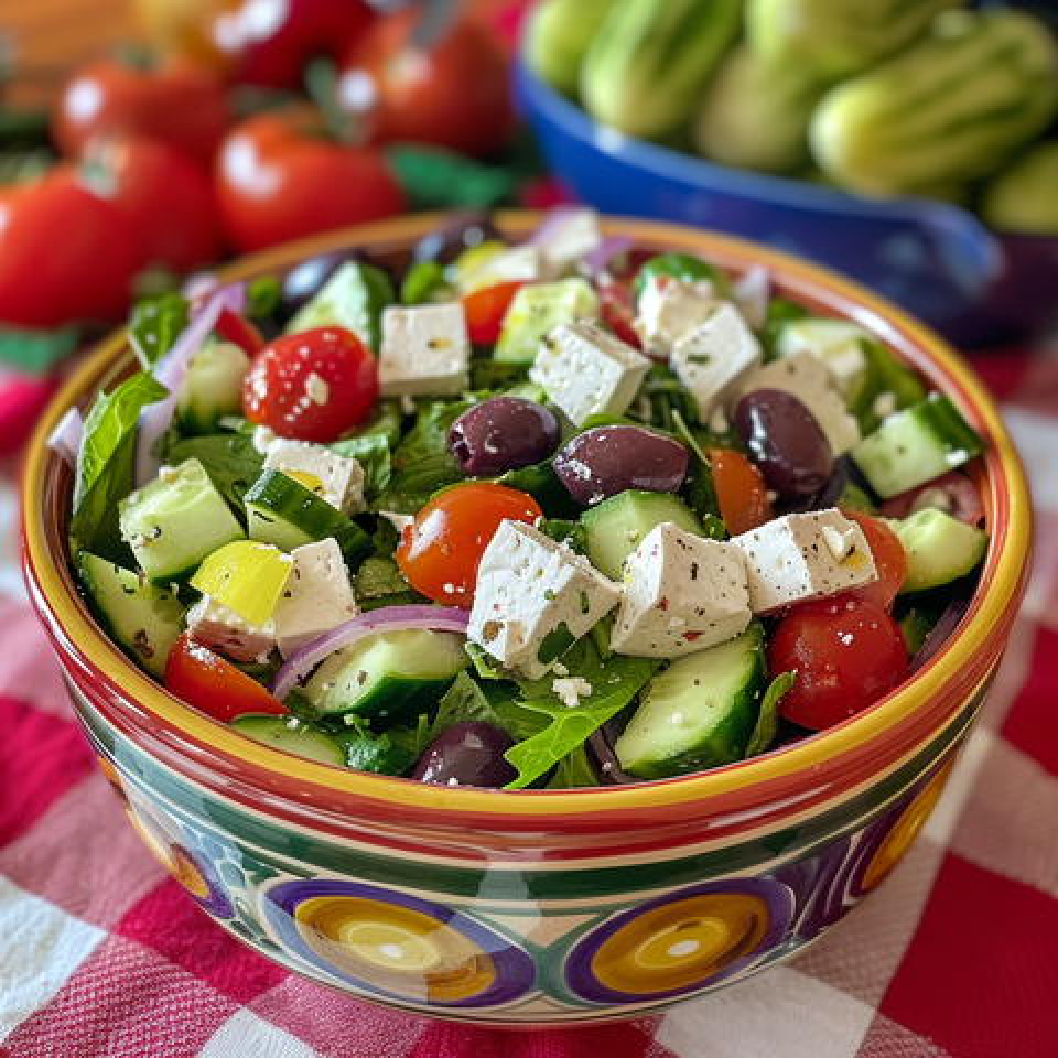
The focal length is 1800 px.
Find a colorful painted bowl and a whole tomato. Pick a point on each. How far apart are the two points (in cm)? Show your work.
Colorful painted bowl: pixel (536, 849), depth ≈ 35.8 cm
Whole tomato: pixel (296, 179), depth ≈ 75.0 cm
Offset across the image ≈ 23.1 cm
Depth offset = 75.0 − 35.8 = 39.2 cm
Total distance = √(offset across the image² + depth offset²) = √(23.1² + 39.2²) = 45.5 cm
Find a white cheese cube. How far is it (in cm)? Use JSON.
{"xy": [534, 598], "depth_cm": 39.7}
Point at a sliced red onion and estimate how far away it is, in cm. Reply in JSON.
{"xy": [366, 629], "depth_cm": 41.6}
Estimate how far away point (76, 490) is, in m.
0.454
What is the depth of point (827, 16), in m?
0.642
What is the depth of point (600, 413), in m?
0.452
